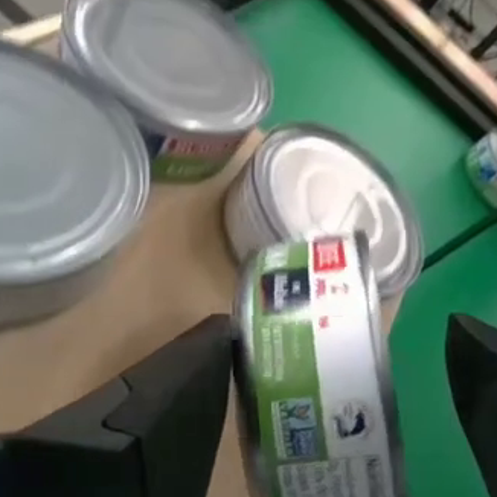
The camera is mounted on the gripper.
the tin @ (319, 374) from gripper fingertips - 2.1 cm.
